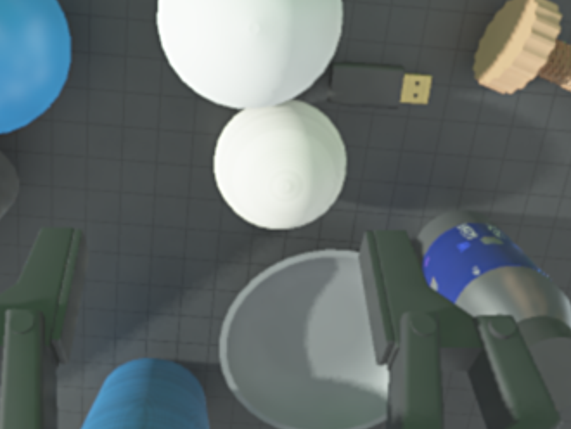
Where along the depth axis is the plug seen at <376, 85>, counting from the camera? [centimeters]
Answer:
26.7 centimeters.
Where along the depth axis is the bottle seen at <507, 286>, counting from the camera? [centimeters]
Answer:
24.2 centimeters.
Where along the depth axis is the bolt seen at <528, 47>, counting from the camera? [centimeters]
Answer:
23.7 centimeters.
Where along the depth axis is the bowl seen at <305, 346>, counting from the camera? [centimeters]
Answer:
32.1 centimeters.
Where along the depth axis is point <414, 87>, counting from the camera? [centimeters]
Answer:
27.1 centimeters.
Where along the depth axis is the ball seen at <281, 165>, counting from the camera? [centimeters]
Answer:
23.1 centimeters.
